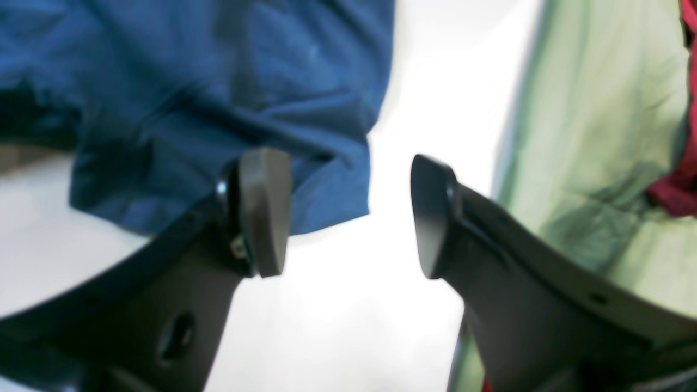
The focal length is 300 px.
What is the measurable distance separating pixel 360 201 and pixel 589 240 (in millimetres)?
236

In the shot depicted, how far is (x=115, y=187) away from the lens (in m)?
0.163

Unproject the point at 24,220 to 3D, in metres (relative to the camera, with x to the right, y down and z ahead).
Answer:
(-0.174, 0.013, 0.157)

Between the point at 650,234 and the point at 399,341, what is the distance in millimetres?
297

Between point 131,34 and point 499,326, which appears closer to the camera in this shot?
point 499,326

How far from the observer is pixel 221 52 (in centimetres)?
17.1

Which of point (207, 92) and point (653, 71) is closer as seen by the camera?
point (207, 92)

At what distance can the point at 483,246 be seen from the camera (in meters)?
0.073

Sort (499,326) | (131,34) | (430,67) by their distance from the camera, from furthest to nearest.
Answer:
1. (430,67)
2. (131,34)
3. (499,326)

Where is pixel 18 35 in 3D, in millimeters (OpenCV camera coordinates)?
(-169, -82, 148)

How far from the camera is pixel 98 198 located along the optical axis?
0.161 m

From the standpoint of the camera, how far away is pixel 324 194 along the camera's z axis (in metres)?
0.201

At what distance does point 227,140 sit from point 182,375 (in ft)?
0.461

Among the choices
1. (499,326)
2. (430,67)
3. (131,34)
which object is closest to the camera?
(499,326)

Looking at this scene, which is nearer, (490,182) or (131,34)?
(131,34)

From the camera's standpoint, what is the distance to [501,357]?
0.071 metres

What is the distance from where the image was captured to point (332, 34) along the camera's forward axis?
197 millimetres

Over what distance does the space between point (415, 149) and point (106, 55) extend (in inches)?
7.70

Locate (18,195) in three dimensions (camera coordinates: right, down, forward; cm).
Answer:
(-17.5, 0.0, 15.5)

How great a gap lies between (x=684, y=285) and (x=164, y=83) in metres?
0.523

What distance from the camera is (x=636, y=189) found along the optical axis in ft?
0.982

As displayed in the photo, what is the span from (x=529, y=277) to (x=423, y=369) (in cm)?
22.6

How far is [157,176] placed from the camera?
0.169 m
